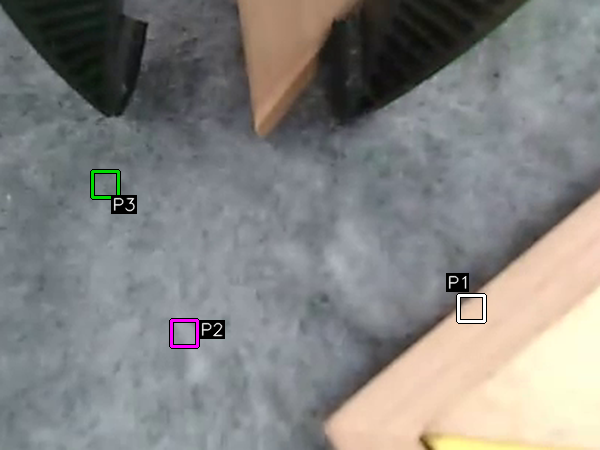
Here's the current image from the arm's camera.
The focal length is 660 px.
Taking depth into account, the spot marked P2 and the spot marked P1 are five centimetres apart.
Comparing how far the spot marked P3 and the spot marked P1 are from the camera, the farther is the spot marked P3.
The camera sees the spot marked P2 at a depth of eleven centimetres.
